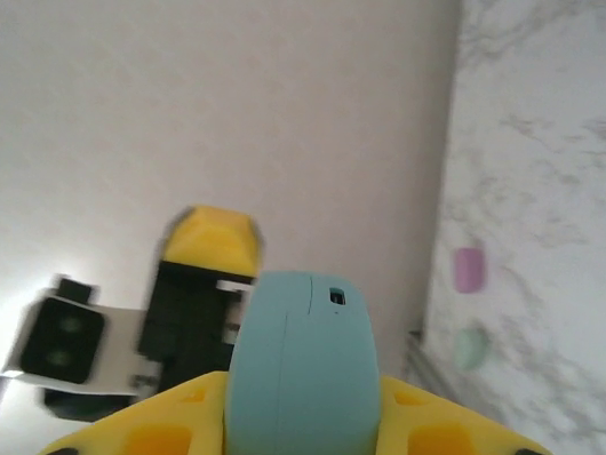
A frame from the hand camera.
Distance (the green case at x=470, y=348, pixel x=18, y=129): 0.691 m
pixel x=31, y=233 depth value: 0.679 m
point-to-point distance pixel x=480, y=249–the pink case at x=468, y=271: 0.037 m
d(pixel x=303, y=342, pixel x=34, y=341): 0.205 m
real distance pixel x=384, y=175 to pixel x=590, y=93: 0.372 m
